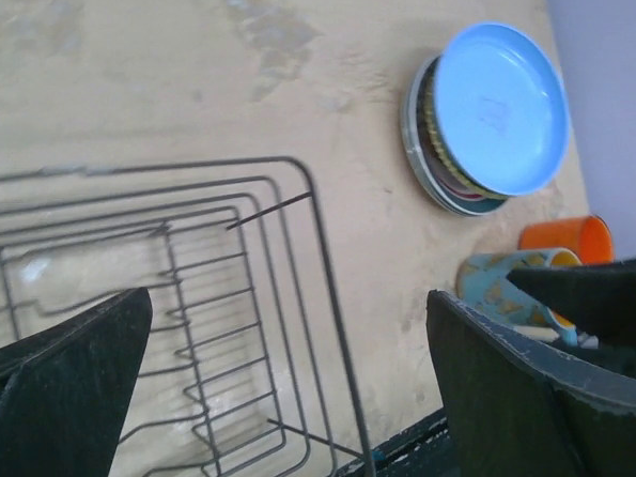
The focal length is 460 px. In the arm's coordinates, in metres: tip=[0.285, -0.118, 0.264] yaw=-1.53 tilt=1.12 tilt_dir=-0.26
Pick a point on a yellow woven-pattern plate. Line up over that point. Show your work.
Yellow woven-pattern plate: pixel (428, 109)
Where the gripper would land: (130, 306)
Error right in the picture ≈ 0.279 m
Error up in the picture ≈ 0.209 m
Picture right, in the arm's axes = (cos(yaw), sin(yaw)) = (cos(-1.53), sin(-1.53)) = (0.041, -0.999)
Picture up, in the arm's axes = (-sin(yaw), cos(yaw)) = (0.999, 0.041)
Move = error right × picture right + error up × picture up = 0.279 × (0.041, -0.999) + 0.209 × (0.999, 0.041) = (0.220, -0.270) m
New position = tip + move = (0.285, -0.118) + (0.220, -0.270) = (0.505, -0.388) m
Distance to move = √(0.220² + (-0.270)²) = 0.348 m
Lined up before moving (within 0.02 m)? 0.348 ≥ 0.02, so no
